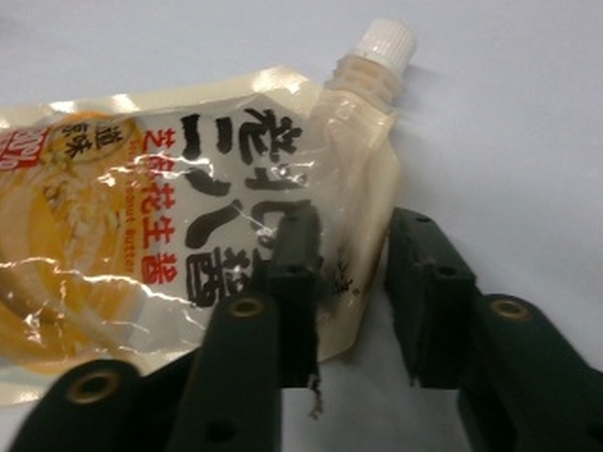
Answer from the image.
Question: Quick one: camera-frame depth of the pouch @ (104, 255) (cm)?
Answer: Approximately 10.3 centimeters.

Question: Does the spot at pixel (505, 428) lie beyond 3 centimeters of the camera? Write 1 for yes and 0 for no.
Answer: 1

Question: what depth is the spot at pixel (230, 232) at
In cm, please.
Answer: Approximately 10.5 centimeters.

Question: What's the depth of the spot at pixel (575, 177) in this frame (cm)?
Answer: Approximately 11.8 centimeters.

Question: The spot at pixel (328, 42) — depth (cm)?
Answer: Approximately 15.6 centimeters.

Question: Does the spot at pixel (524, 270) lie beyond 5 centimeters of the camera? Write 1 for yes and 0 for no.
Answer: 1

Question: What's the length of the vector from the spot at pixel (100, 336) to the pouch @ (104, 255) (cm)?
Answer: Approximately 2.0 centimeters.

